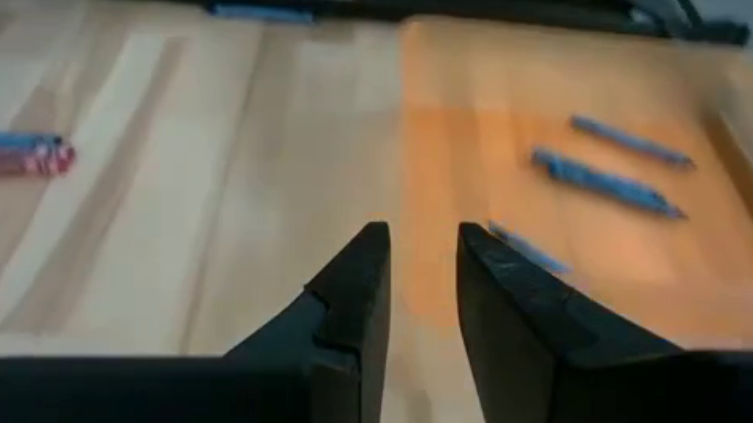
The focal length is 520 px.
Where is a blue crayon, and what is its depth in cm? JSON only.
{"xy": [568, 170], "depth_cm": 33.8}
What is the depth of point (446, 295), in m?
0.28
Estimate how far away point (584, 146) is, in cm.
36.7
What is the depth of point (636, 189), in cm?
33.3
